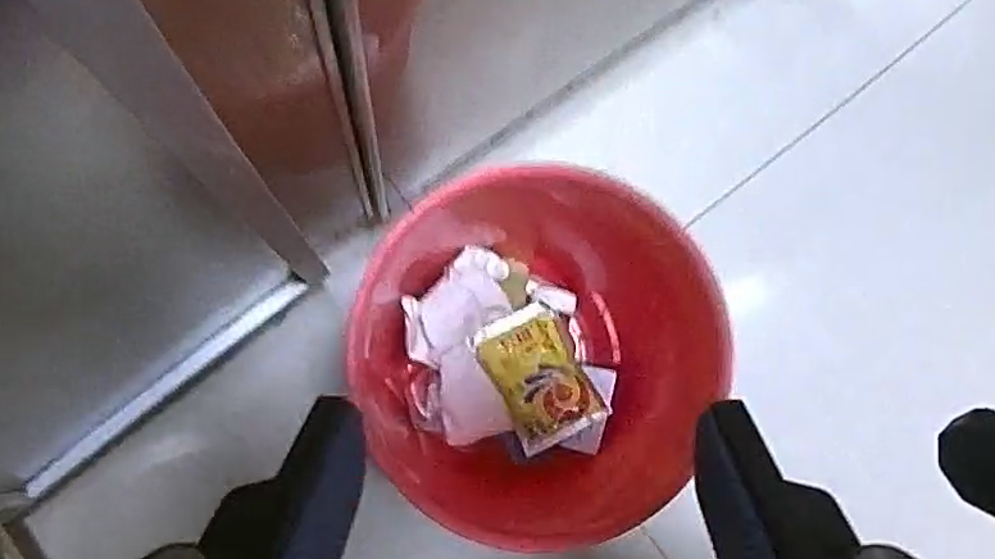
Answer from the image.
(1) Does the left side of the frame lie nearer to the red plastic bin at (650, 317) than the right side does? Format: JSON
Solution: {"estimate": "no"}
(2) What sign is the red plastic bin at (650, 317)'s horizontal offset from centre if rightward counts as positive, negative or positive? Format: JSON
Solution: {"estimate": "positive"}
